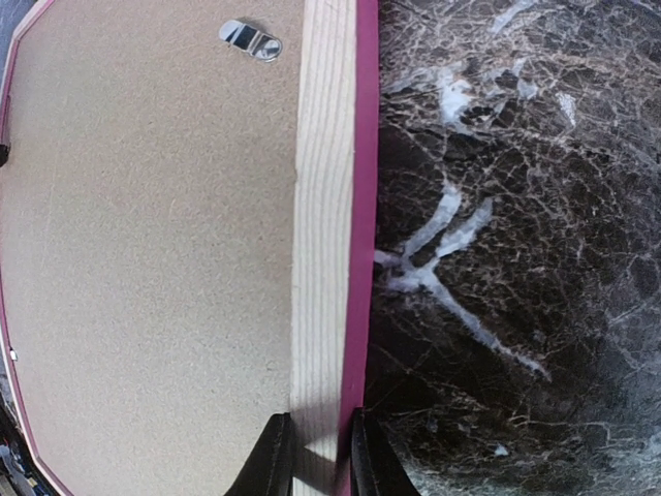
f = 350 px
Q1. In three-dimensional space, how far apart are the point at [84, 342] and the point at [125, 354]?
Options: 0.040 m | 0.025 m
A1. 0.040 m

Q2. Give me the range from the camera to the point at [505, 401].
Options: 0.764 m | 0.362 m | 0.172 m | 0.081 m
A2. 0.081 m

Q3. What's the camera depth reading for the point at [161, 474]?
Options: 0.141 m | 0.289 m
A3. 0.141 m

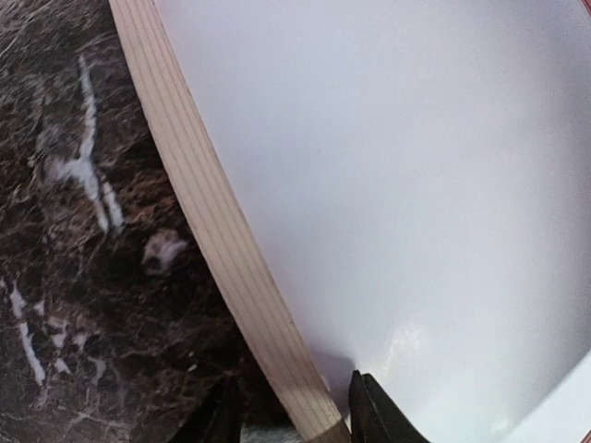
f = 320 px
Q4. In three-dimensional space, how far apart are the point at [134, 343] and the point at [316, 141]?
Options: 0.024 m | 0.092 m | 0.037 m | 0.059 m
A4. 0.092 m

Q5. Give me the range from the camera to the point at [316, 141].
Options: 0.430 m | 0.102 m | 0.050 m | 0.210 m
A5. 0.102 m

Q6. What's the camera depth reading for the point at [260, 330]?
Options: 0.085 m | 0.060 m
A6. 0.085 m

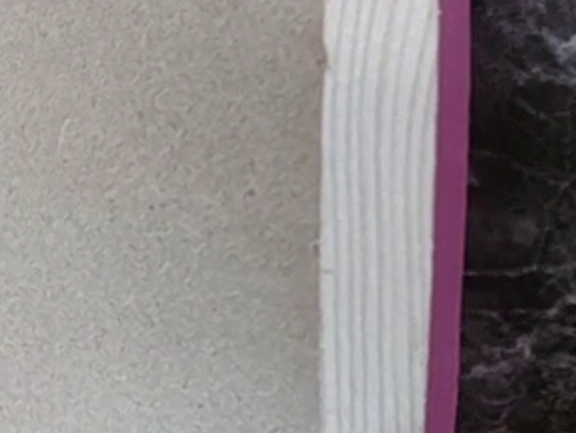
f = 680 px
Q7. In three-dimensional space, how far apart are the point at [183, 412] and the point at [535, 66]?
Options: 0.021 m | 0.033 m | 0.079 m | 0.051 m
A7. 0.079 m

Q8. Give me the range from the camera to the point at [396, 66].
Options: 0.079 m | 0.036 m | 0.017 m
A8. 0.079 m

Q9. What's the camera depth reading for the point at [16, 48]?
Options: 0.238 m | 0.120 m | 0.061 m
A9. 0.120 m

